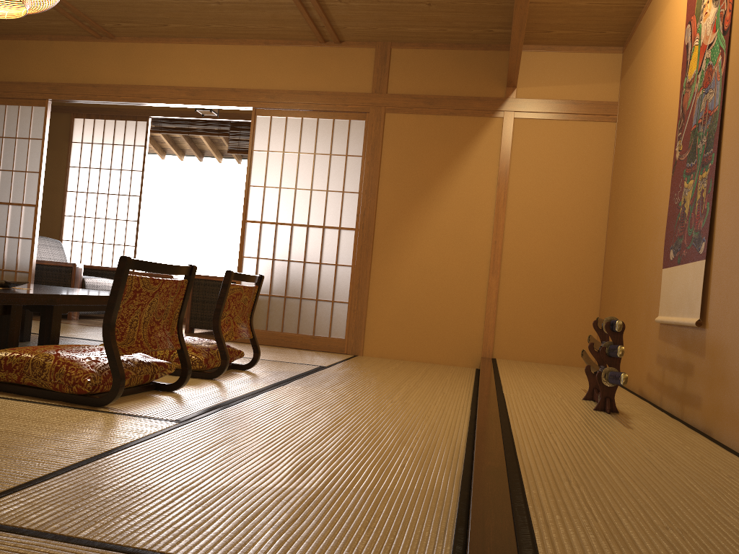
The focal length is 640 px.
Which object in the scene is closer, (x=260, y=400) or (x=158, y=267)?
(x=158, y=267)

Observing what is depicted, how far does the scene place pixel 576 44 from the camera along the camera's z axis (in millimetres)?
4796

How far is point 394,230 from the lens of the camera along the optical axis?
504 centimetres

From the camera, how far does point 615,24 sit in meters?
4.42

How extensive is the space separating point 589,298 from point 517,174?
1.08 meters

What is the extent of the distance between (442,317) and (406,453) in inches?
118

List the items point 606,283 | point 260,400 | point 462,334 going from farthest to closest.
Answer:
point 462,334 → point 606,283 → point 260,400

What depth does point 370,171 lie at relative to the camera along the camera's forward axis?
508 cm

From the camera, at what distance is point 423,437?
7.48 feet

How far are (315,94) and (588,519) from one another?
4497 millimetres

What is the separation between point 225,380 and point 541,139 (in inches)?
121

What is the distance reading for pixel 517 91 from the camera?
490cm

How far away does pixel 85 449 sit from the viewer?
173 centimetres

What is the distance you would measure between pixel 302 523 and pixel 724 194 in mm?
2001

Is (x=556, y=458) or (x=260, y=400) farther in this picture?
(x=260, y=400)

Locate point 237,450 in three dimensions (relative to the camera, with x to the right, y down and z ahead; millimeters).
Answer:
(-384, 469, 1867)

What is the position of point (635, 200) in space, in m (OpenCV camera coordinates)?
(1.62, -0.54, 3.90)

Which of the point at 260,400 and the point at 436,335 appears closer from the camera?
the point at 260,400

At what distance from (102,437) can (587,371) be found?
6.90 ft

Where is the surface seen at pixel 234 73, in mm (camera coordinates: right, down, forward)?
(-1124, -1793, 5313)

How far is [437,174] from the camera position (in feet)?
16.4

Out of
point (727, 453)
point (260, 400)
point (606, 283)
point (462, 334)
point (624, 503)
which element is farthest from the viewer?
point (462, 334)

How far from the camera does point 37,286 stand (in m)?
3.72
